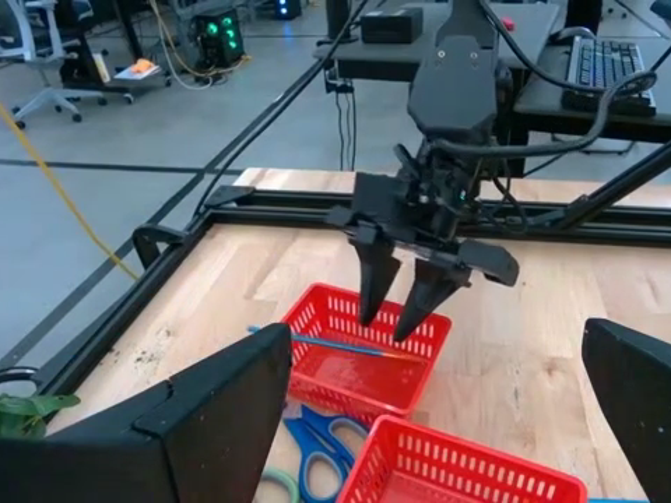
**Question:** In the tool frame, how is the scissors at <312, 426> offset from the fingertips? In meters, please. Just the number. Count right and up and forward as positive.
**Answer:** -0.082, -0.224, 0.228

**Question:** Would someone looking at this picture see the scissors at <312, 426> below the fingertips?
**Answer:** yes

